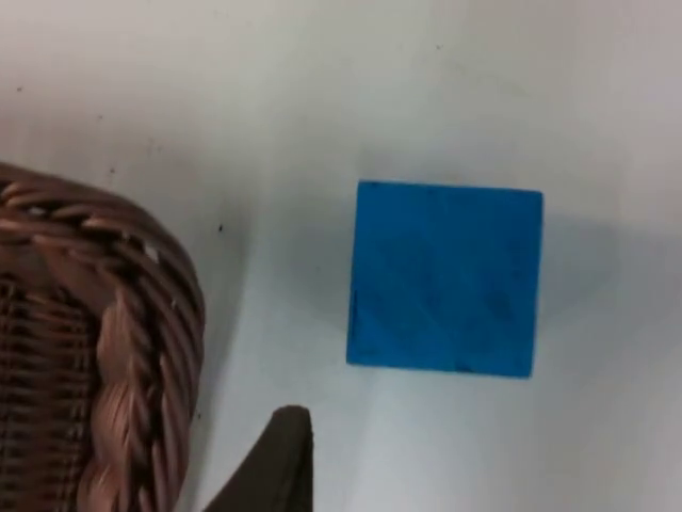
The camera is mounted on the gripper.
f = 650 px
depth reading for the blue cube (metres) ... 0.174
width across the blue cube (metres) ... 0.049
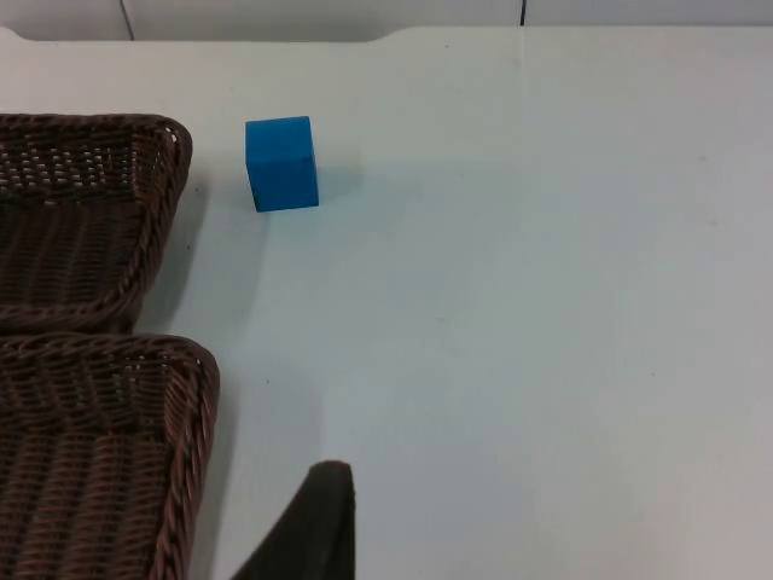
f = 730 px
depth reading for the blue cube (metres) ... 0.542
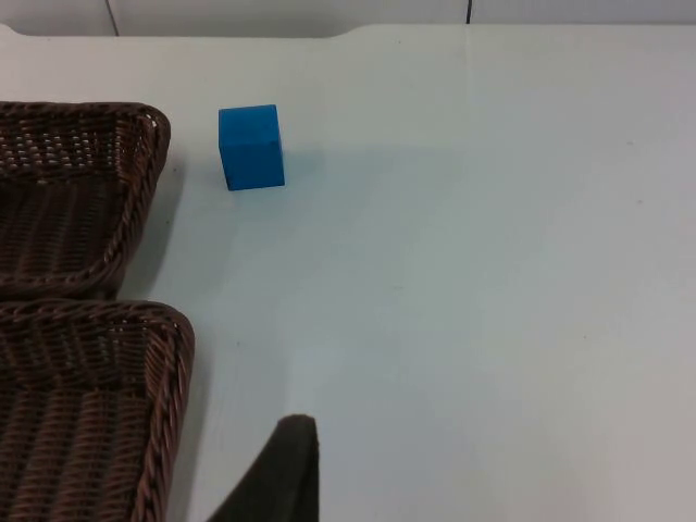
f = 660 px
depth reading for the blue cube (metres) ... 0.546
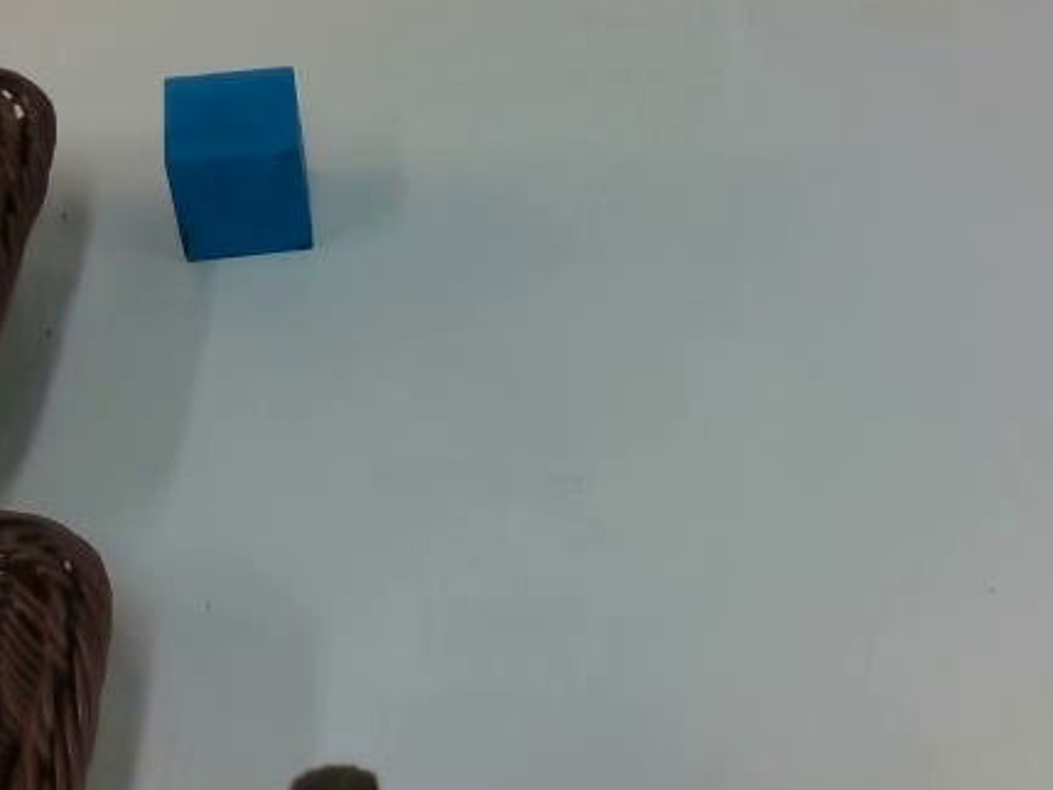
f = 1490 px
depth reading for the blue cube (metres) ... 0.545
